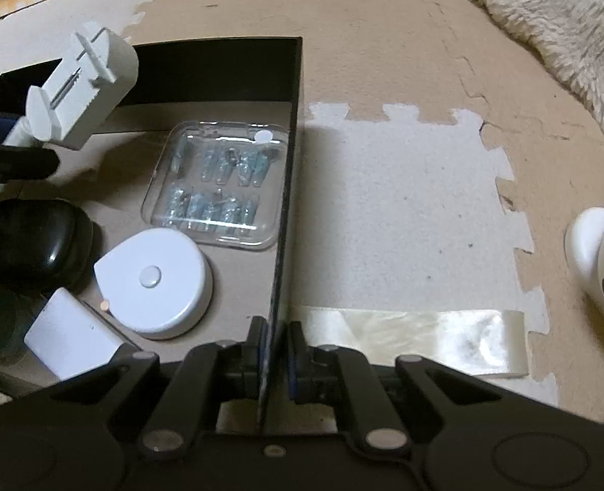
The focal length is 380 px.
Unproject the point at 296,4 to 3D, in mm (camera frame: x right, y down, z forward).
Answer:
(-2, -216, 293)

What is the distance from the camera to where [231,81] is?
0.189m

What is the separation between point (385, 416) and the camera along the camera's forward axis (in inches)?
2.46

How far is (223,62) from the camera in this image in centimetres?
17.7

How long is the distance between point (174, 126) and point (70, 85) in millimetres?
78

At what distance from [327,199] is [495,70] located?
19.1cm

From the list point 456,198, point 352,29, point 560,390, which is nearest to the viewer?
point 560,390

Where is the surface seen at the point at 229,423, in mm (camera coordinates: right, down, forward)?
(-29, 74, 145)

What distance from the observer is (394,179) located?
208mm

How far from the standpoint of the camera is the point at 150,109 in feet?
0.677

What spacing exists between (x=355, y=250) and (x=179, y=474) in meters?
0.153

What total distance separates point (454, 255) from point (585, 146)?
0.161 meters

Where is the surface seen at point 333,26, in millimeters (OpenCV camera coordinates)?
(29, -180, 276)

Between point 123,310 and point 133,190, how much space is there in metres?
0.079

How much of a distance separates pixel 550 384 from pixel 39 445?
207 millimetres

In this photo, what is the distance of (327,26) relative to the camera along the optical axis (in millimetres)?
275

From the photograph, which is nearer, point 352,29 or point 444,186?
point 444,186

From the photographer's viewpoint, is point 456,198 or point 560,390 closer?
point 560,390

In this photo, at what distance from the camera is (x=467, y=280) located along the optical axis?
18.2cm

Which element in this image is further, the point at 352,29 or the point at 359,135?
the point at 352,29

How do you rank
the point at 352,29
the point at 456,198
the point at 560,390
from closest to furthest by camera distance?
the point at 560,390
the point at 456,198
the point at 352,29

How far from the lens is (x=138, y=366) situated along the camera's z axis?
0.078m

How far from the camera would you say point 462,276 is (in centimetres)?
18.2
